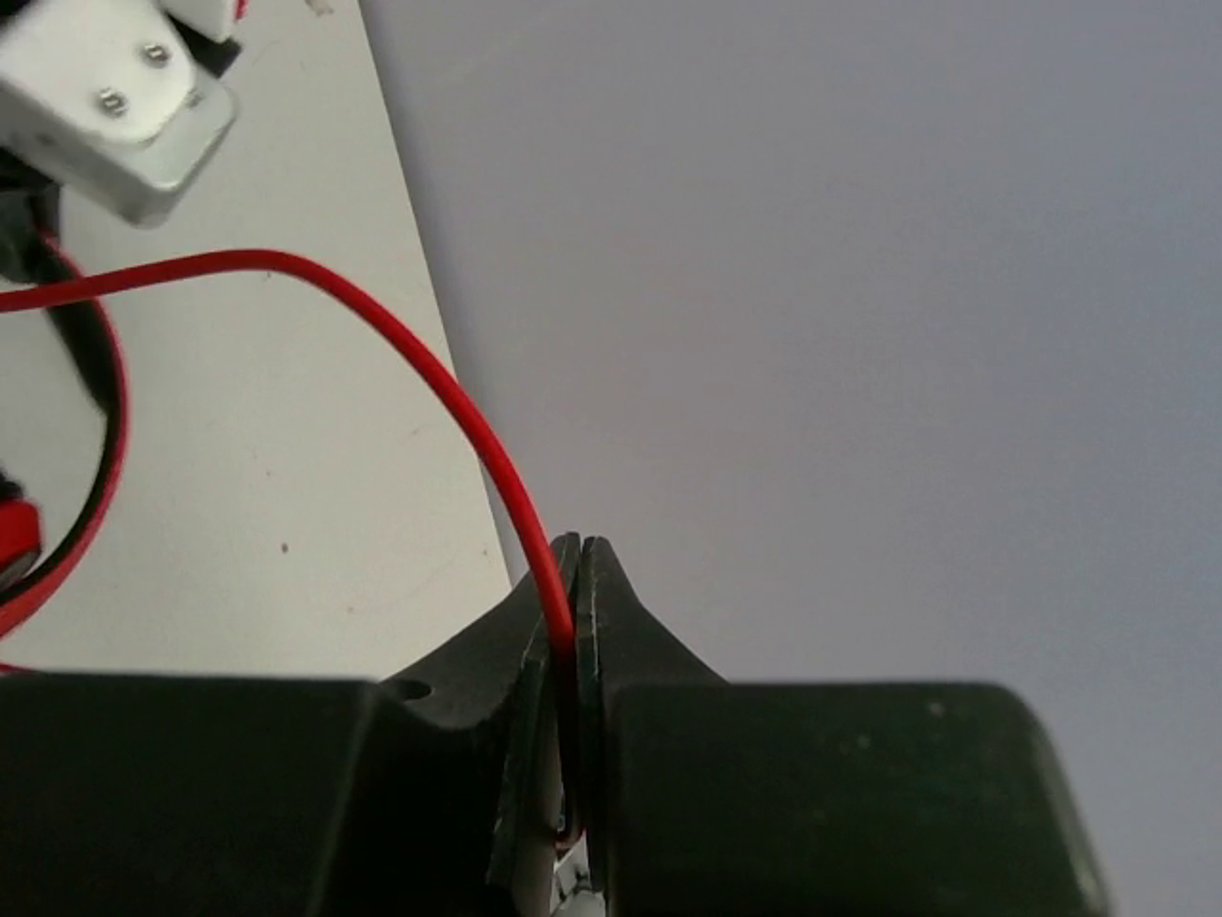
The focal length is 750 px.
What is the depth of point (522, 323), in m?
0.674
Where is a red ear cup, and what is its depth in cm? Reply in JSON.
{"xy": [20, 516], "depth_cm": 26.1}
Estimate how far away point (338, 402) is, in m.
0.604
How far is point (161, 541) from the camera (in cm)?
47.9
